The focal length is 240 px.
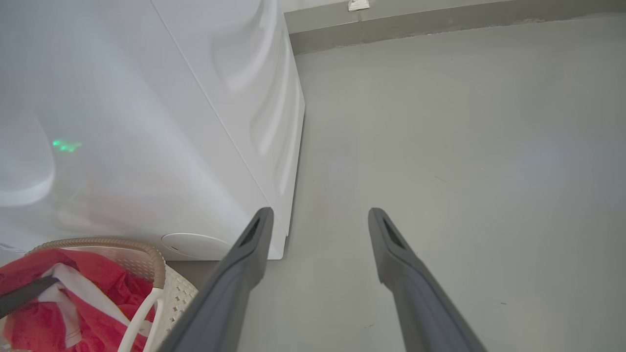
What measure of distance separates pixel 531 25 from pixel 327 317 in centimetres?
113.6

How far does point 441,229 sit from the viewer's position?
41.0 centimetres

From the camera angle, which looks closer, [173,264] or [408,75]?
[173,264]

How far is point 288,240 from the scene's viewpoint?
1.465 ft

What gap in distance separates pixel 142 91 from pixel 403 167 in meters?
0.465

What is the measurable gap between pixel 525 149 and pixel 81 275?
781mm

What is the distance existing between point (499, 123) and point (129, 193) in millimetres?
696

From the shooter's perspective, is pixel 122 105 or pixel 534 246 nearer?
pixel 122 105

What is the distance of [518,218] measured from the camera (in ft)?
1.298

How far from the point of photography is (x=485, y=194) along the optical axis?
43.4 cm

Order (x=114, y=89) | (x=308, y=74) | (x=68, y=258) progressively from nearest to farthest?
(x=114, y=89) → (x=68, y=258) → (x=308, y=74)

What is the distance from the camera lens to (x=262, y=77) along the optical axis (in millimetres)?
345

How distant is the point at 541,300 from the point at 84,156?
1.830 ft

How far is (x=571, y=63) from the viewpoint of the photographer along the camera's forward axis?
24.53 inches

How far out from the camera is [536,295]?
0.325 m

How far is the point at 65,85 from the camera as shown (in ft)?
0.481

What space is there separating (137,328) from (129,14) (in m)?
0.278

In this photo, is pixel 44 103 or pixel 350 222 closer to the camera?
pixel 44 103

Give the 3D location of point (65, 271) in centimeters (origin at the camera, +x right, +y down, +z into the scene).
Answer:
(-31.0, 9.7, 28.8)

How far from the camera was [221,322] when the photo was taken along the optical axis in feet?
0.191

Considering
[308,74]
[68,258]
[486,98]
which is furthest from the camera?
[308,74]

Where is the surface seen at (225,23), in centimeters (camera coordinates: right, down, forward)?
(-9.1, -17.8, 24.5)

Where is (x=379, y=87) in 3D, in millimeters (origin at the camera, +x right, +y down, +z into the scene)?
(196, -316, 705)
